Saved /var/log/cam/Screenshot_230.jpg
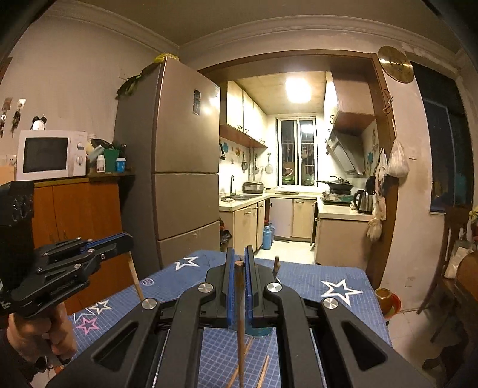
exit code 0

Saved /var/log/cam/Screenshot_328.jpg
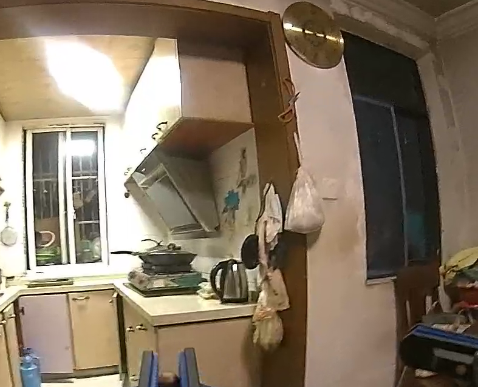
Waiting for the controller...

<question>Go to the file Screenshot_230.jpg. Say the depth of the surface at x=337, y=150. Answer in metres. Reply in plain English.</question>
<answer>The distance between the lens and the surface at x=337, y=150 is 2.20 metres.</answer>
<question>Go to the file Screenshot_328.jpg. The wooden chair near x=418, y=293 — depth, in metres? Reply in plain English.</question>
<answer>In camera coordinates, the wooden chair near x=418, y=293 has a depth of 1.76 metres.</answer>
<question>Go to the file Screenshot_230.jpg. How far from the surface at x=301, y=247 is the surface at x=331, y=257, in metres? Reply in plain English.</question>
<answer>The actual distance between the surface at x=331, y=257 and the surface at x=301, y=247 is close to 1.33 metres.</answer>
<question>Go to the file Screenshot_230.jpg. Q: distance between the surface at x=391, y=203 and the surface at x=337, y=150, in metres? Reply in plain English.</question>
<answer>The direct distance between the surface at x=391, y=203 and the surface at x=337, y=150 works out to 1.46 metres.</answer>
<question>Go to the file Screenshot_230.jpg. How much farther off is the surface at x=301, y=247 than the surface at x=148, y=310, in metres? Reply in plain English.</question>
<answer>The surface at x=301, y=247 is farther from the camera than the surface at x=148, y=310 by 2.65 metres.</answer>
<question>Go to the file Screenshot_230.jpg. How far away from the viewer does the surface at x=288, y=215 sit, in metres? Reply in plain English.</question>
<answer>The camera sees the surface at x=288, y=215 at a depth of 2.93 metres.</answer>
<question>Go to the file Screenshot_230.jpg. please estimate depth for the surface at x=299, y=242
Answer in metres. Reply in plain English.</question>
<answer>The surface at x=299, y=242 sits 2.93 metres from the camera.</answer>
